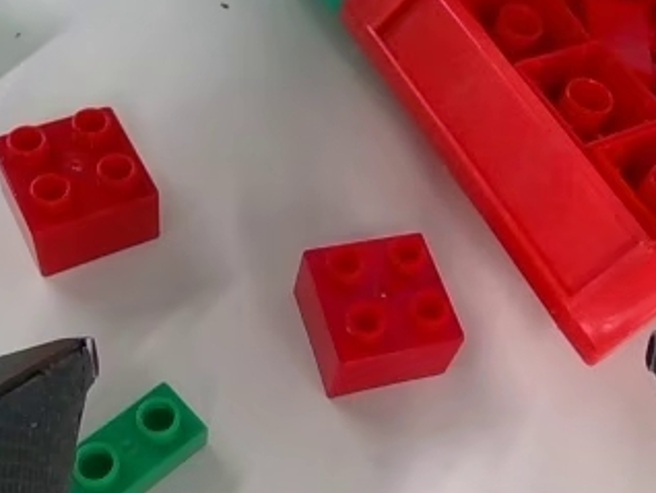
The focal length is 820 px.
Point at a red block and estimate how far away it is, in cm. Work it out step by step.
Pixel: (376, 308)
Edge pixels: (363, 242), (394, 383)
Apparent size = √((394 - 363)² + (383 - 242)²) = 144 px
True size ≈ 3.6 cm
Depth = focal length × true size / apparent size = 820 × 3.6 / 144 = 20.5 cm
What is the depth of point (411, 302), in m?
0.196
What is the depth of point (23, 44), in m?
0.240
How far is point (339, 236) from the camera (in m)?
0.227
